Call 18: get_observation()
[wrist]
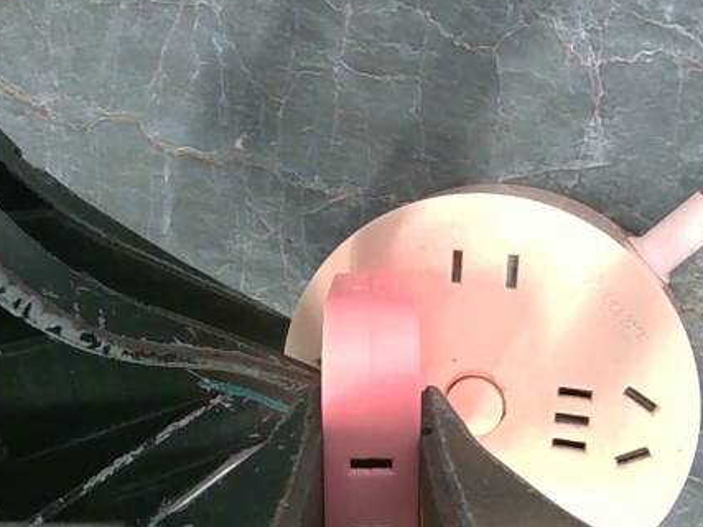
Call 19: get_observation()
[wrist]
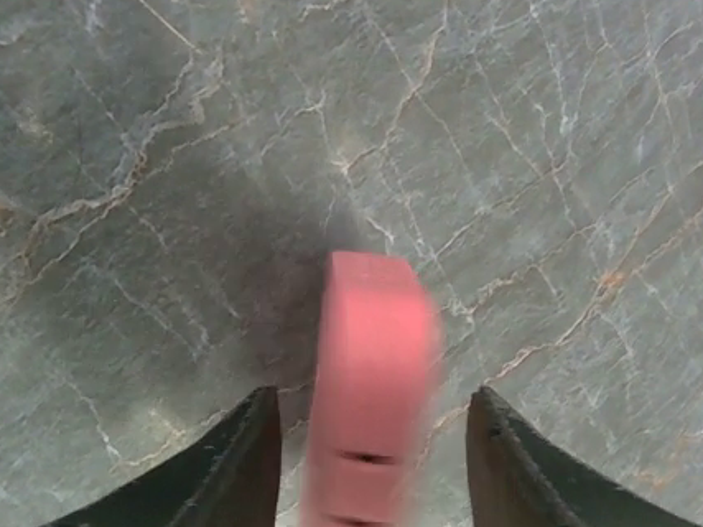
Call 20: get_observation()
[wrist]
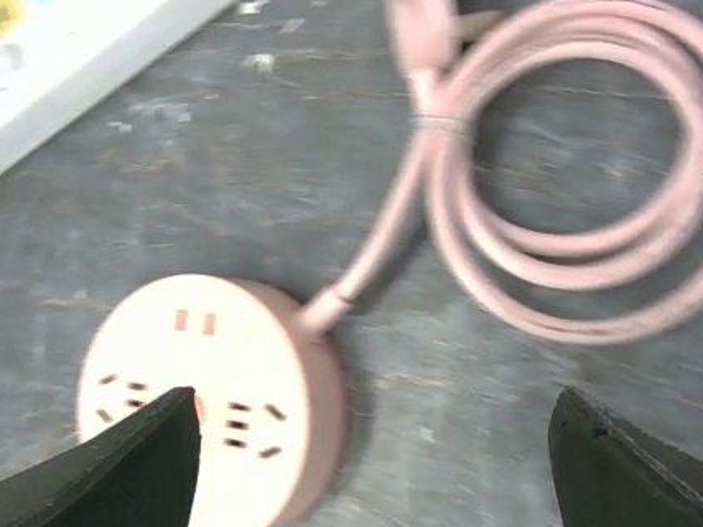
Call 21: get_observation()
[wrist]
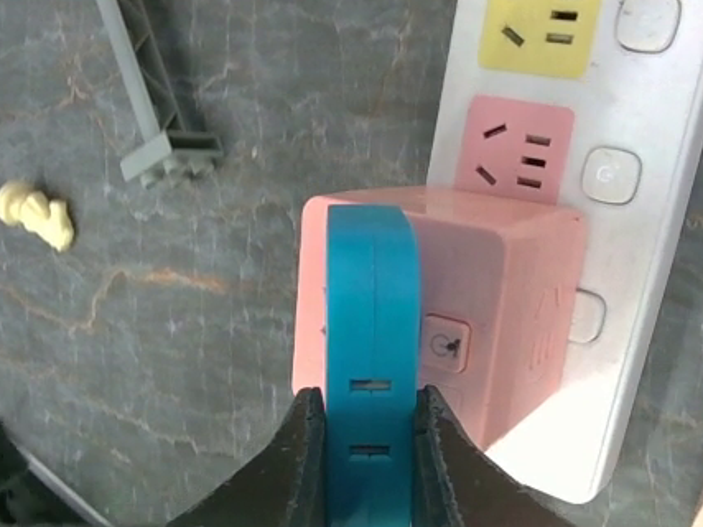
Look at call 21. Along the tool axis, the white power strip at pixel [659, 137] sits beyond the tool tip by 3.2 inches.
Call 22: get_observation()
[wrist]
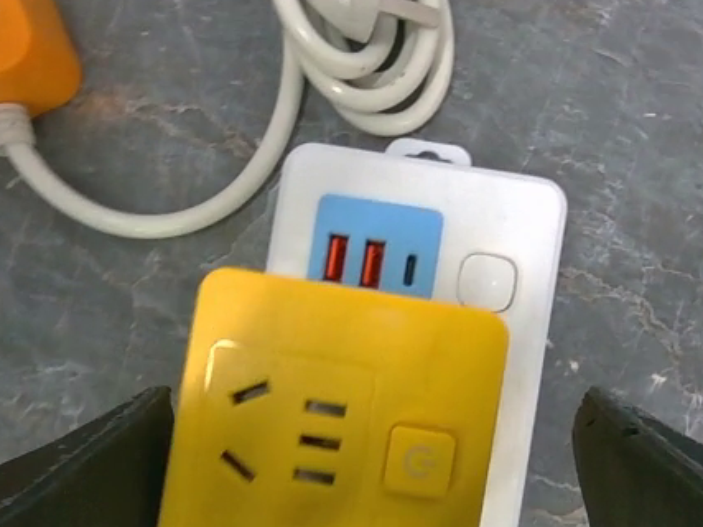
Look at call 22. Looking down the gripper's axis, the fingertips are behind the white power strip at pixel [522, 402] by 0.8 inches.
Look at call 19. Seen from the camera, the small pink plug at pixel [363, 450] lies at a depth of 5.4 inches.
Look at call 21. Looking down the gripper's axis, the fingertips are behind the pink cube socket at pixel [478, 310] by 0.9 inches.
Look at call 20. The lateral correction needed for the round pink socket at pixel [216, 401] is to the left.
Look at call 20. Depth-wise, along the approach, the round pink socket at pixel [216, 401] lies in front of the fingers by 2.1 inches.
